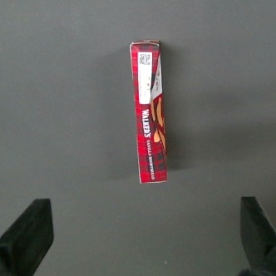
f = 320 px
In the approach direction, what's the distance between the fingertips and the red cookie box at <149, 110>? Close to 29.9 cm.
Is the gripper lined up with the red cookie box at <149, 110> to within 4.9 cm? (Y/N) Y
